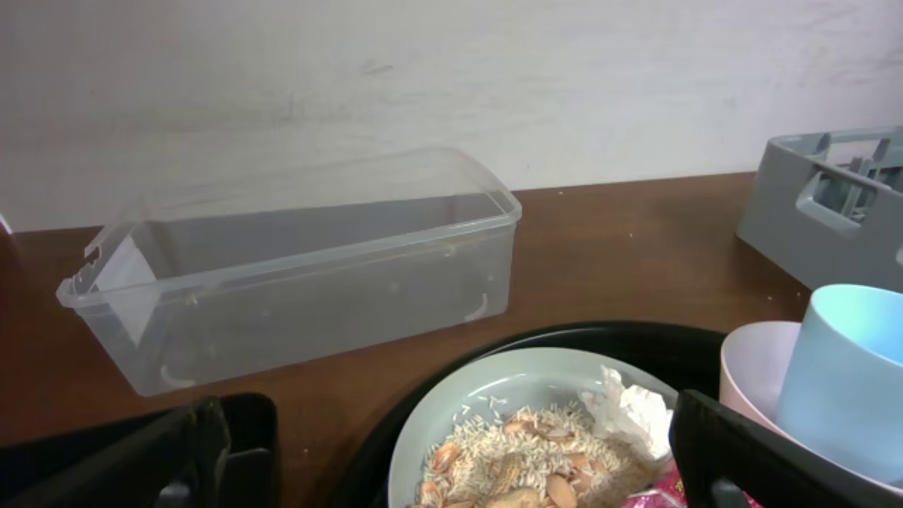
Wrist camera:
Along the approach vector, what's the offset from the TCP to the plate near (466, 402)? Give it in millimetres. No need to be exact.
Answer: 155 mm.
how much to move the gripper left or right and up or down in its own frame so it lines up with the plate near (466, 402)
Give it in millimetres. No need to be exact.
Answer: Right: 9 mm, down: 145 mm.
